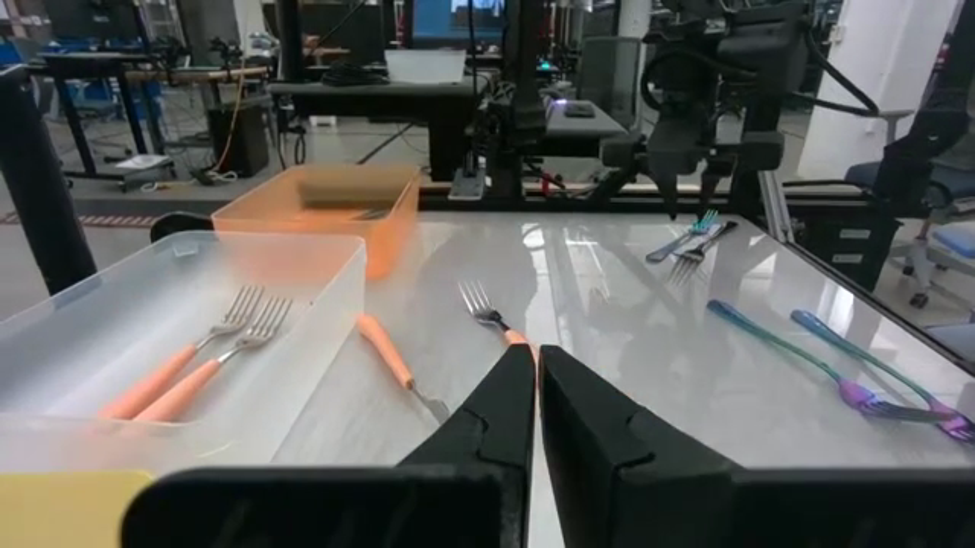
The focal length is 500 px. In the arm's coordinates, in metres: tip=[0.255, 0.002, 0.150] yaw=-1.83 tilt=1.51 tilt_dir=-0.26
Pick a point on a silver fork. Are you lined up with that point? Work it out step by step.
Silver fork: at (174, 402)
Going straight down, the gripper lands: below the image
Error right in the image ~ -0.216 m
Error up in the image ~ 0.162 m
Image right, in the arm's axes = (cos(yaw), sin(yaw)) = (cos(-1.83), sin(-1.83)) = (-0.256, -0.967)
Image up, in the arm's axes = (-sin(yaw), cos(yaw)) = (0.967, -0.256)
Move = error right * image right + error up * image up = -0.216 * (-0.256, -0.967) + 0.162 * (0.967, -0.256) = (0.212, 0.167) m
New position = tip + move = (0.255, 0.002) + (0.212, 0.167) = (0.467, 0.169) m
Distance to move = sqrt(0.212**2 + 0.167**2) = 0.270 m
Lined up (within 0.02 m)? 0.270 >= 0.02, so no
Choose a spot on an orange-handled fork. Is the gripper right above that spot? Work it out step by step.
Orange-handled fork: at (127, 405)
Going straight down, the gripper lands: below the image
Error right in the image ~ -0.250 m
Error up in the image ~ 0.166 m
Image right, in the arm's axes = (cos(yaw), sin(yaw)) = (cos(-1.83), sin(-1.83)) = (-0.256, -0.967)
Image up, in the arm's axes = (-sin(yaw), cos(yaw)) = (0.967, -0.256)
Move = error right * image right + error up * image up = -0.250 * (-0.256, -0.967) + 0.166 * (0.967, -0.256) = (0.225, 0.199) m
New position = tip + move = (0.255, 0.002) + (0.225, 0.199) = (0.480, 0.201) m
Distance to move = sqrt(0.225**2 + 0.199**2) = 0.300 m
Lined up (within 0.02 m)? 0.300 >= 0.02, so no
